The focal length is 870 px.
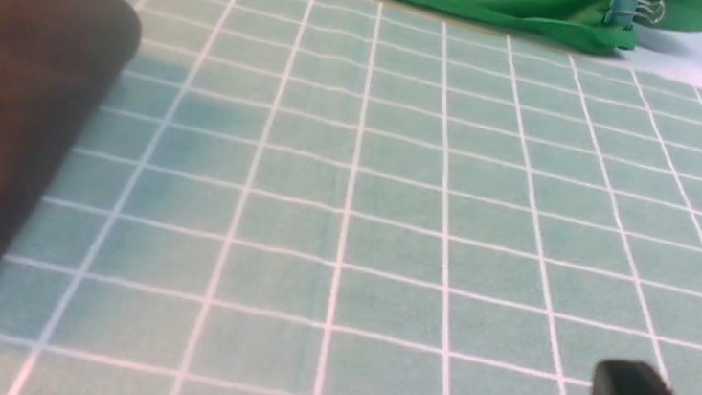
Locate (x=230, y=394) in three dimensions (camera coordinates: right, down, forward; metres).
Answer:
(-0.041, 0.067, 0.302)

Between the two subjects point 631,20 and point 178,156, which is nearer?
point 178,156

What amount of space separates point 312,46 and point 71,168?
0.189 meters

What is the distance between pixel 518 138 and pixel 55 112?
0.800 ft

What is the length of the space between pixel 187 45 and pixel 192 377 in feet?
0.799

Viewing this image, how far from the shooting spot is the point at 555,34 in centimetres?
60.9

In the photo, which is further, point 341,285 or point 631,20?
point 631,20

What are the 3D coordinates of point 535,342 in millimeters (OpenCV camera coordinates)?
(75, 59, 346)

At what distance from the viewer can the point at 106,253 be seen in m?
0.344

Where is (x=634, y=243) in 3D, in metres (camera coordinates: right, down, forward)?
(0.140, 0.023, 0.421)

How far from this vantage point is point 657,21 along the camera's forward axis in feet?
2.101

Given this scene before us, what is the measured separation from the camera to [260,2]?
56.0 cm

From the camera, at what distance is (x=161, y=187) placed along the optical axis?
38.4 centimetres

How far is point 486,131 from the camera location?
0.484 meters

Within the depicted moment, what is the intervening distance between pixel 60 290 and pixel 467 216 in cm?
18.4

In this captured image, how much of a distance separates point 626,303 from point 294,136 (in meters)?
0.181

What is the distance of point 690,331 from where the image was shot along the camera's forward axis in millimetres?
373

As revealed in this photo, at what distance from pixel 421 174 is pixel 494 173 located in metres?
0.042

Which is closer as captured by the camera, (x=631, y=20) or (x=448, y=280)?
(x=448, y=280)

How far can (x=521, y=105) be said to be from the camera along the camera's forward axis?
0.517m

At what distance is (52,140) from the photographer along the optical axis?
0.368 m
